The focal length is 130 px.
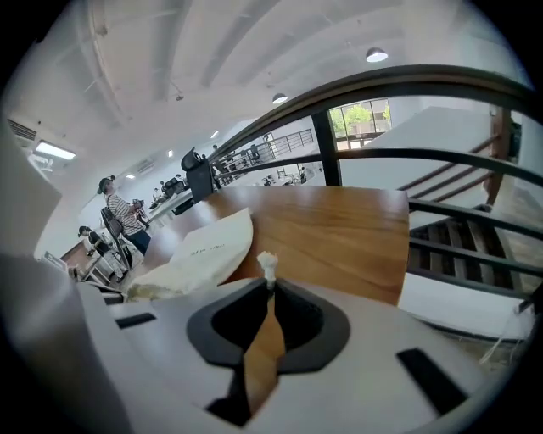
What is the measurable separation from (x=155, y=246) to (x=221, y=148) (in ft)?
2.51

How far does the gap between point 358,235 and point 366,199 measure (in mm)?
108

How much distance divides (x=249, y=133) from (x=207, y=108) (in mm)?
4550

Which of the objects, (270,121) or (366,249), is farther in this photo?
(270,121)

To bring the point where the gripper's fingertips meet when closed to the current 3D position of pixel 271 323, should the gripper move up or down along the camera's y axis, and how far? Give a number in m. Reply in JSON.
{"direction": "down", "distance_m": 0.082}

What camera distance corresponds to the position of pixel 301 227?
25.2 centimetres

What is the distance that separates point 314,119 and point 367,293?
1.629ft

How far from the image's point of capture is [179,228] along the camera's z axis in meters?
0.54

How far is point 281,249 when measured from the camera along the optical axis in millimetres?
225

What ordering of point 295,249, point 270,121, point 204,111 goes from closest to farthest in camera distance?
point 295,249 → point 270,121 → point 204,111

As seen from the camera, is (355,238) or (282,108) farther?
(282,108)

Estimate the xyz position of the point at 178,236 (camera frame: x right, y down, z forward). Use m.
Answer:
(-0.375, 0.089, 0.457)

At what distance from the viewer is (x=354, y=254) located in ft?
0.53

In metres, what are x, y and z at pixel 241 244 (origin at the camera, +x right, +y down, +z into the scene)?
(-0.060, 0.061, 0.260)

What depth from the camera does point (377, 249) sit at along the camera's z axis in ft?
0.49

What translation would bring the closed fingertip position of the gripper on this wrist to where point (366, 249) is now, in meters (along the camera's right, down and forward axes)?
(0.147, -0.003, 0.050)

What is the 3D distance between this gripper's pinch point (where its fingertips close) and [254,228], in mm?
209

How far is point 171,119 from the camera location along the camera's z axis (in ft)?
9.09

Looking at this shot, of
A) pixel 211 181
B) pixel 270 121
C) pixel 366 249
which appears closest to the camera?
pixel 366 249

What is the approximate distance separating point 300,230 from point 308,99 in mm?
407

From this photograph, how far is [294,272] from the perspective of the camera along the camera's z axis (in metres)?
0.18

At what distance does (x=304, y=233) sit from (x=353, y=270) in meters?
0.11

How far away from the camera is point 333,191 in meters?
0.32

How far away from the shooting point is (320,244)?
7.92 inches

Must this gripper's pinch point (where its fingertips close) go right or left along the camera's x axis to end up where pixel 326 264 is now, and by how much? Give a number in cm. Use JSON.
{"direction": "right", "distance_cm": 8.7}

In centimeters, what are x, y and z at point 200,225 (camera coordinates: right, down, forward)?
(-26.6, 4.1, 45.5)
